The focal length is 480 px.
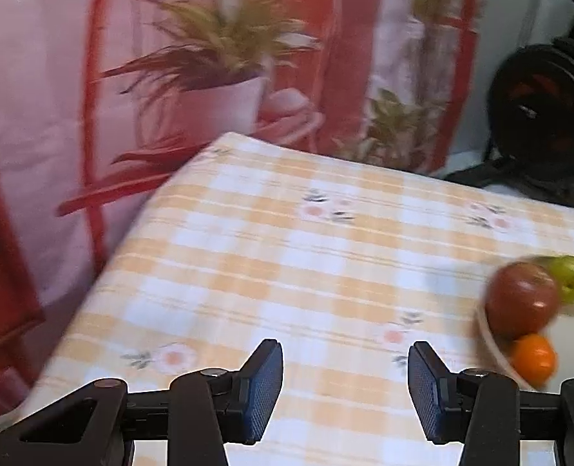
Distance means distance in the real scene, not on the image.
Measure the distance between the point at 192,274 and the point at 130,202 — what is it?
259 millimetres

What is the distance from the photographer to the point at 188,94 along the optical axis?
1.979 feet

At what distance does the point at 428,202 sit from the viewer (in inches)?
20.99

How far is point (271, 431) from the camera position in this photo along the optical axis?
295 mm

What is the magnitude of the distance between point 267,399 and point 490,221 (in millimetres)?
464

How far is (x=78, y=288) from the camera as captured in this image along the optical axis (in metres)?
0.613

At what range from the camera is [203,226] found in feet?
1.537

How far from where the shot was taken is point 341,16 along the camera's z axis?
2.336ft

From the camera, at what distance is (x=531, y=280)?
0.337 metres

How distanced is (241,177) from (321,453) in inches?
13.40

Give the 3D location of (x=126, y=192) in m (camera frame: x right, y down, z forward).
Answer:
(-0.213, -0.053, 0.614)

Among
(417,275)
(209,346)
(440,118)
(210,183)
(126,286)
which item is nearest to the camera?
(209,346)

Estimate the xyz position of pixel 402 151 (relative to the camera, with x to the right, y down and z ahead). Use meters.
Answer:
(0.249, -0.178, 1.020)

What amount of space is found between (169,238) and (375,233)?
202 millimetres

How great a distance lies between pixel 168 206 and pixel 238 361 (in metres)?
0.216

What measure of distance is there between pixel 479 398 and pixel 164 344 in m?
0.296

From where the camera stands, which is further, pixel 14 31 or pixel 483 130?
pixel 483 130

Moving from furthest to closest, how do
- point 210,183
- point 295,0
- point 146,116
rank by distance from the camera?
point 295,0, point 146,116, point 210,183

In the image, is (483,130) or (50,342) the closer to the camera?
(50,342)

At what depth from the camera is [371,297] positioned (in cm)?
40.2

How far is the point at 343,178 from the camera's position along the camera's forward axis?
1.854 feet

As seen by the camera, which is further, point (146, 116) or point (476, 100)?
point (476, 100)

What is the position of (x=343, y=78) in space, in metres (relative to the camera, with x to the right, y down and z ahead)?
(0.094, -0.266, 0.799)
